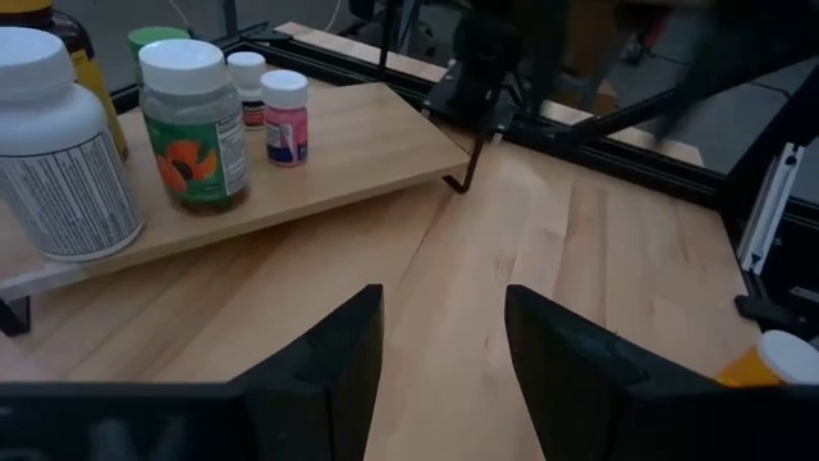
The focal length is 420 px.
If you stood behind the camera looking the way it points, which hand would be on the side of the small pink bottle @ [283, 82]: right or left? left
To drop the white cap @ [35, 62] out of the shot soonest, which way should the camera pan, left or right? right
Suppose the small pink bottle @ [283, 82] gets carried past the white cap @ [35, 62] to its far side. Would it go right or left across the image? left
Suppose someone pokes the white bottle @ [64, 186] so it slides right in the picture; does it go away from the centre or toward the centre of the frame? toward the centre
